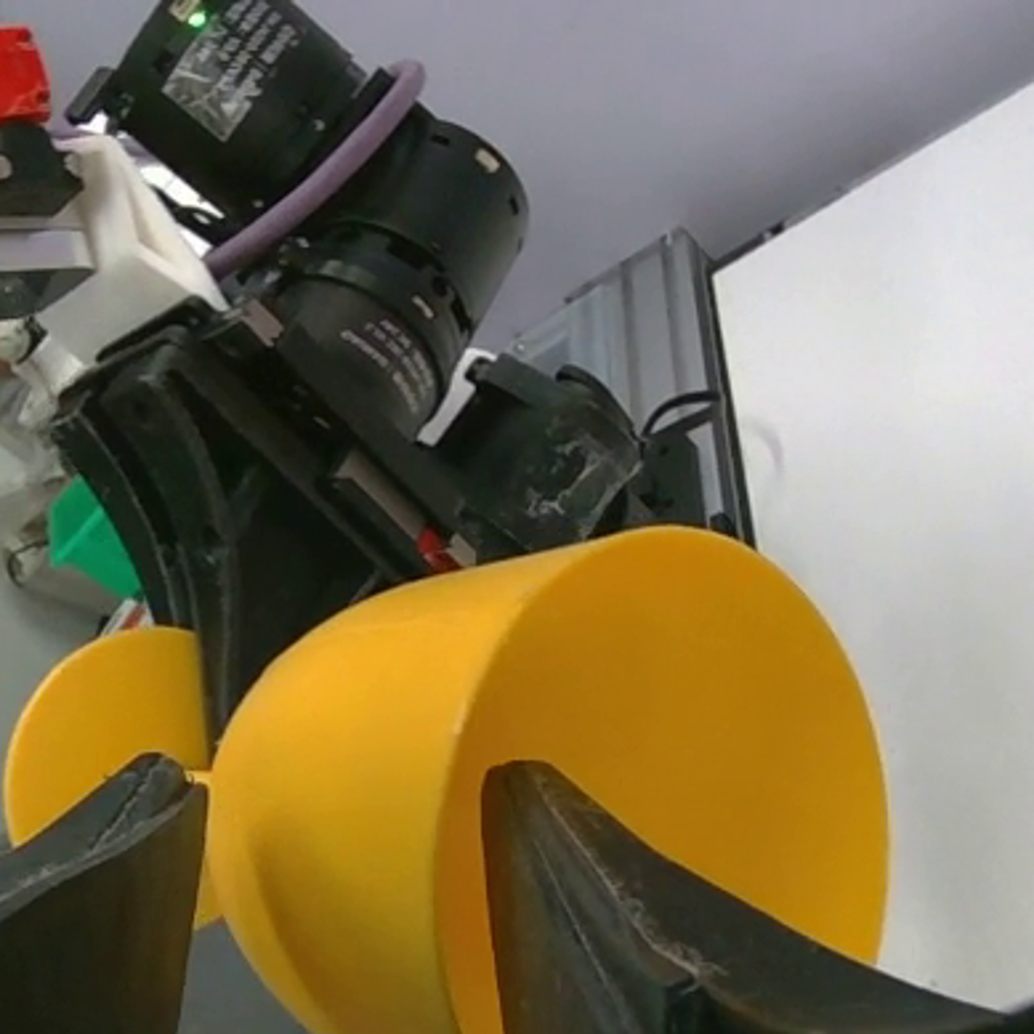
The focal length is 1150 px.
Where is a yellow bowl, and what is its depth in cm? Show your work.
Position in the image: (623, 657)
Endpoints: (259, 969), (847, 659)
Size in the image = sqrt((847 - 259)**2 + (969 - 659)**2) = 665 px
Actual size ~ 9.3 cm
Distance = focal length * actual size / size in the image = 1150 * 9.3 / 665 = 16.1 cm
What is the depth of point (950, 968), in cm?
38.3
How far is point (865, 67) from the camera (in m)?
0.639
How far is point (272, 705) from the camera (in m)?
0.165
